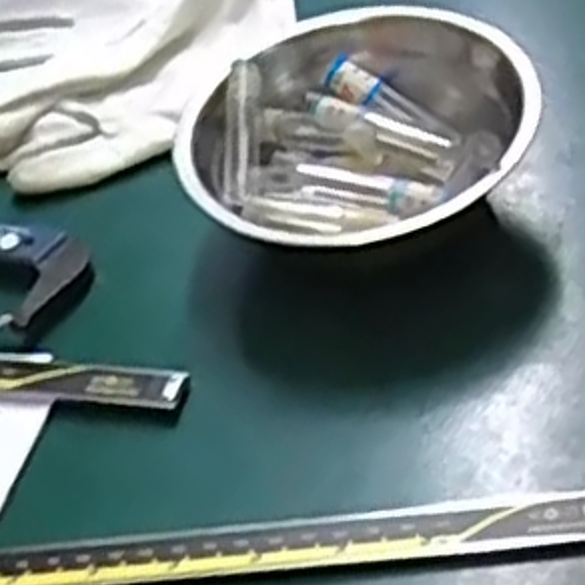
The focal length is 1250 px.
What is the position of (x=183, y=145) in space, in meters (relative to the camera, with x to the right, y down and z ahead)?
(-0.039, -0.053, 0.450)

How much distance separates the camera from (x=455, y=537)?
366mm

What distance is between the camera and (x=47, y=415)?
43.5 centimetres

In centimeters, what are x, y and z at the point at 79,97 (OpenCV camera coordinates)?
(-9.6, -8.8, 55.9)

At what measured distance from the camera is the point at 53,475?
0.420 metres

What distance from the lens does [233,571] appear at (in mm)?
374

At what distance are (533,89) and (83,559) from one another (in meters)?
0.219

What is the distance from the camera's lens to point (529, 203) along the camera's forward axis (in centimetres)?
47.1

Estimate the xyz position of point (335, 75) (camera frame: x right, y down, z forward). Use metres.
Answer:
(0.017, -0.086, 0.490)

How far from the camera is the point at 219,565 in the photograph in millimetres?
376

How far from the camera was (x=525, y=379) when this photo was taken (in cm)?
40.9

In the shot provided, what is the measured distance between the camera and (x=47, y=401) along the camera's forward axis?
1.433ft

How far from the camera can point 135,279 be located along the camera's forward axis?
19.41 inches
